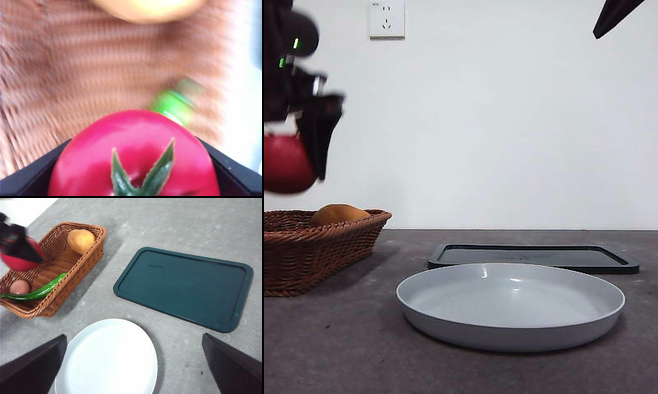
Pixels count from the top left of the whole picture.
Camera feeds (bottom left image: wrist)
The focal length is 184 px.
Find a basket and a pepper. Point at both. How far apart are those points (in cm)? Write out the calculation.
Basket: at (88, 253), depth ≈ 44.0 cm
Pepper: at (37, 293), depth ≈ 44.0 cm
Gap in the image plane ≈ 15.4 cm
Depth gap = 44.0 - 44.0 = 0.0 cm
Straight-line distance = sqrt(gap in the image plane^2 + depth gap^2) = sqrt(15.4^2 + 0.0^2) = 15.4 cm
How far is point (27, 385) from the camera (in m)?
0.09
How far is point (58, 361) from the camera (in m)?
0.11
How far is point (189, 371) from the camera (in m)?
0.30
